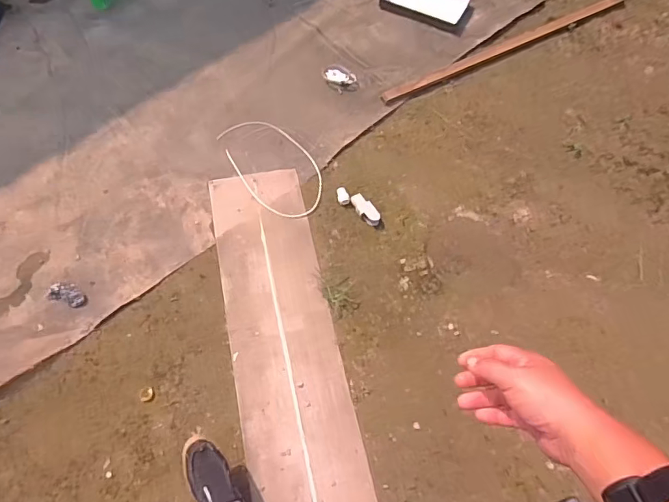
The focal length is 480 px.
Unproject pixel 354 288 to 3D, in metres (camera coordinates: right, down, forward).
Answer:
(0.052, 0.105, 1.388)

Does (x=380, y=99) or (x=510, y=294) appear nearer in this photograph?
(x=510, y=294)

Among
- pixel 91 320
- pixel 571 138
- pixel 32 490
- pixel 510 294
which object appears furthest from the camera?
pixel 571 138

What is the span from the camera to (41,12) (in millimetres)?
1705

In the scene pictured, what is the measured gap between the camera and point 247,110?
1615 millimetres

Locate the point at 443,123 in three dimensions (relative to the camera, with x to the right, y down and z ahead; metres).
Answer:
(0.367, -0.436, 1.661)

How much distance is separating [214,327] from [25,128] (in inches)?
38.58

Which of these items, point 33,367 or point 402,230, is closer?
point 33,367

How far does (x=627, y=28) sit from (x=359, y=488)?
1.907 metres

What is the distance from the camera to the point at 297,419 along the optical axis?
1.230m

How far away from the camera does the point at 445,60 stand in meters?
1.773

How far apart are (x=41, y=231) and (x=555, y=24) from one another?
1985mm

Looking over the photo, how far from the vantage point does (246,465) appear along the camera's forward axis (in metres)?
1.164

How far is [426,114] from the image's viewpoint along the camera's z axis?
1672 mm

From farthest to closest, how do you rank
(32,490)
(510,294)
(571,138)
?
(571,138)
(510,294)
(32,490)

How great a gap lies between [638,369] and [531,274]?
33.9cm

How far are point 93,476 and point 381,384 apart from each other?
74.2 centimetres

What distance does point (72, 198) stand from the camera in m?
1.396

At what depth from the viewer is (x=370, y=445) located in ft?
4.013

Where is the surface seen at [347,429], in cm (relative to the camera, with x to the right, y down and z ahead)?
(2.7, 44.2, 123.0)

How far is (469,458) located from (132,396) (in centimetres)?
85.1

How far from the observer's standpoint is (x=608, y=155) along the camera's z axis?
1.646m

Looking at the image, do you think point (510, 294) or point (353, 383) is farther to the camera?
point (510, 294)
